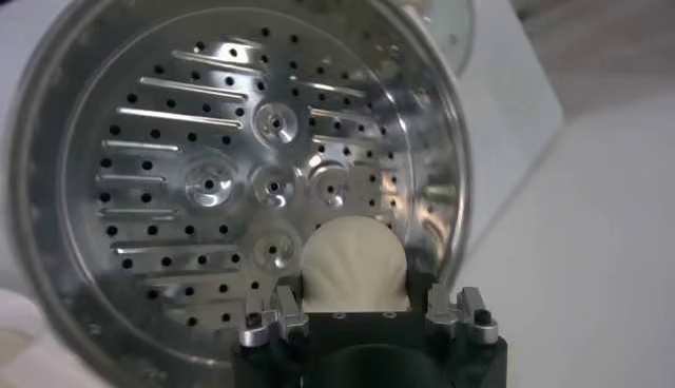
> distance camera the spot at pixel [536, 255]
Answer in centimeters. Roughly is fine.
Estimated at 51 cm.
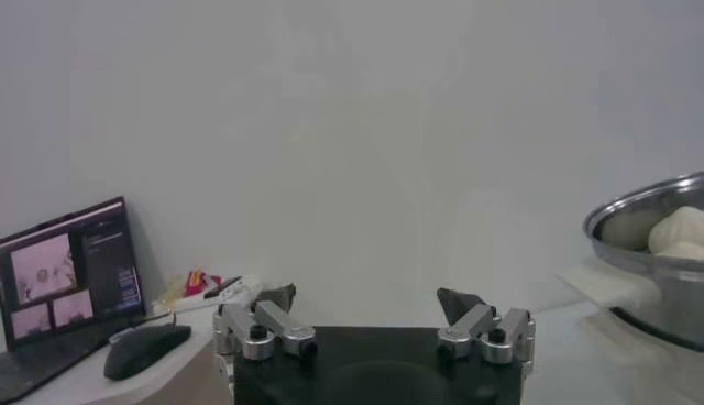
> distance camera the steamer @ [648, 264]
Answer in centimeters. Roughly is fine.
Estimated at 28 cm.
